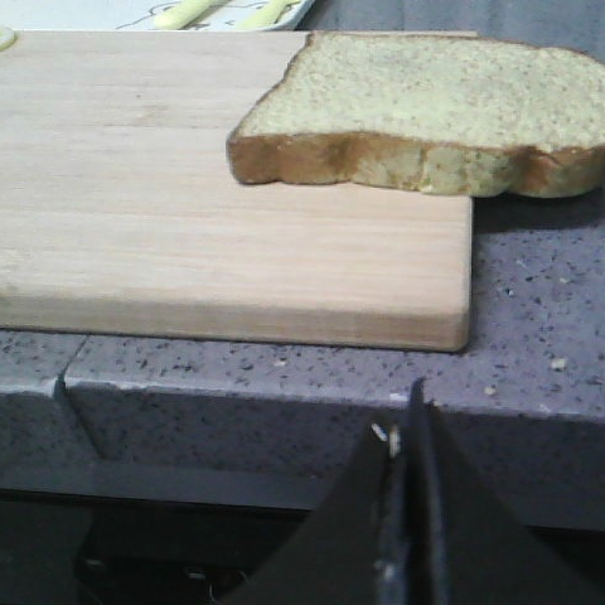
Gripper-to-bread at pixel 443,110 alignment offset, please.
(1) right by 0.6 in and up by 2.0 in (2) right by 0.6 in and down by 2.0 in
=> 1
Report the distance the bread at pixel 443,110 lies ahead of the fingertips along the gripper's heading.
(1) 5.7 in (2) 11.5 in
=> 1
